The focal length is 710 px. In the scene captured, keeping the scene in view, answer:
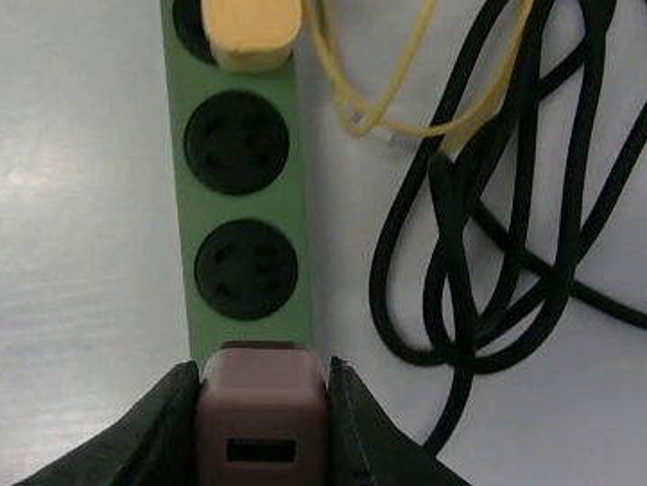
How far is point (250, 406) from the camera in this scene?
4.26 inches

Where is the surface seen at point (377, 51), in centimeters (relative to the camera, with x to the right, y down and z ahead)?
(2.1, -7.5, 28.3)

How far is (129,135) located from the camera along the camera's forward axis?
0.274 meters

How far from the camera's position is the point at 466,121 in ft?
0.893

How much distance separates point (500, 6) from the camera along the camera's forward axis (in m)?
0.265

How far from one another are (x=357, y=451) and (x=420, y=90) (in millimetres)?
214

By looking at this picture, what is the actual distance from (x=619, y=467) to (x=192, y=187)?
21.4 centimetres

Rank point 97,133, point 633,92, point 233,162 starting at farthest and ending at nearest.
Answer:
1. point 633,92
2. point 97,133
3. point 233,162

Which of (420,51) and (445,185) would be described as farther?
(420,51)

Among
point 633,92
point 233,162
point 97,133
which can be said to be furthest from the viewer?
point 633,92

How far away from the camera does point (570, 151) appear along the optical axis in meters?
0.264

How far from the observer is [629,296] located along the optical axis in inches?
11.65

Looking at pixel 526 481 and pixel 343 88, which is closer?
pixel 343 88

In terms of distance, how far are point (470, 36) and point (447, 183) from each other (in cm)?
5.7

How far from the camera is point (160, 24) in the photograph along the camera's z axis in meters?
0.274

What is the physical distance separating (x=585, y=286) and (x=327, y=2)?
0.497 feet

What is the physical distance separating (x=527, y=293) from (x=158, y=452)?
220mm

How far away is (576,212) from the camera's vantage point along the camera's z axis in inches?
10.25

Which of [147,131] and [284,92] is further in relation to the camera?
[147,131]

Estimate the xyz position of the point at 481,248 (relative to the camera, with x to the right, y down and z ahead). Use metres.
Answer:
(0.063, 0.003, 0.288)

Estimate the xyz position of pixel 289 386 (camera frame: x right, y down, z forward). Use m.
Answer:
(-0.006, 0.024, 0.115)

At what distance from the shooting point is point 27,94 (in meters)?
0.270
